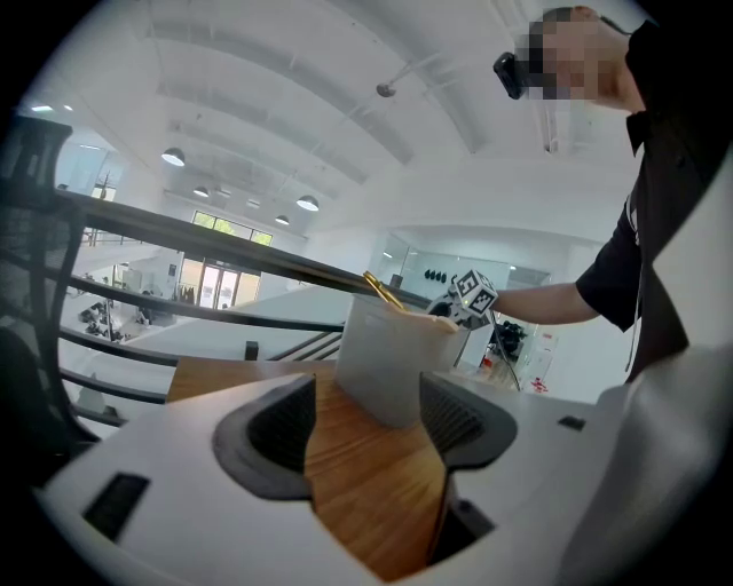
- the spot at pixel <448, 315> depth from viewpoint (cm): 40.8
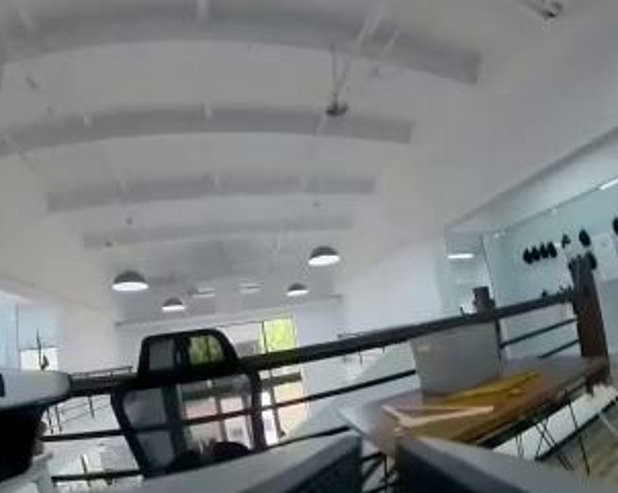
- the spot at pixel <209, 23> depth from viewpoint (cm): 232.2
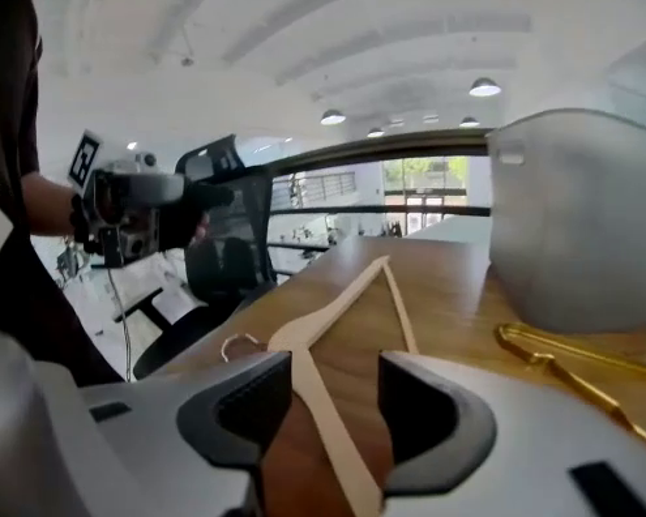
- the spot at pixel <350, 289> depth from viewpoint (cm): 29.5
